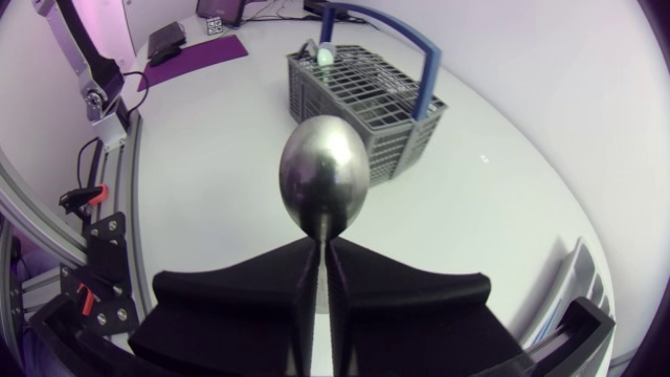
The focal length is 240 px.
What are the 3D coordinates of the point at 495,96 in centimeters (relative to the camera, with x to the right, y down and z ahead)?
(51.7, -24.2, 55.7)

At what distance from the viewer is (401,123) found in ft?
0.822

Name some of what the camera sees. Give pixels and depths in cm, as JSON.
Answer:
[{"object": "basket", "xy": [360, 89], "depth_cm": 29.0}, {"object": "spoon", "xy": [324, 179], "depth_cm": 7.8}]

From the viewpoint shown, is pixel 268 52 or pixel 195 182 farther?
pixel 268 52

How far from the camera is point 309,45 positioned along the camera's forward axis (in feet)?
1.046

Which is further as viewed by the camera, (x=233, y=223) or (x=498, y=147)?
(x=498, y=147)

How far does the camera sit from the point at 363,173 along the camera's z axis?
8.5 cm

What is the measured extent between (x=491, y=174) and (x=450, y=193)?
0.132 metres

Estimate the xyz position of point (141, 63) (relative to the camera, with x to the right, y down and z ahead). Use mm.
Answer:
(-680, -420, 611)

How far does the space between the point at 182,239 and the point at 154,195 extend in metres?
0.101

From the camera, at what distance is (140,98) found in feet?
1.514

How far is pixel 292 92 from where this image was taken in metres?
0.385

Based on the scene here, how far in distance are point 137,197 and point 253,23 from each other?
0.869 meters

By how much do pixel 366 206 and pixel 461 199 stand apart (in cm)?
16.5

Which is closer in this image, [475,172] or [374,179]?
[374,179]

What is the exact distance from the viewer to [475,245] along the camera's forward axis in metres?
0.292

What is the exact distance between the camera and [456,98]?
549 millimetres

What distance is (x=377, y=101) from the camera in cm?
28.4
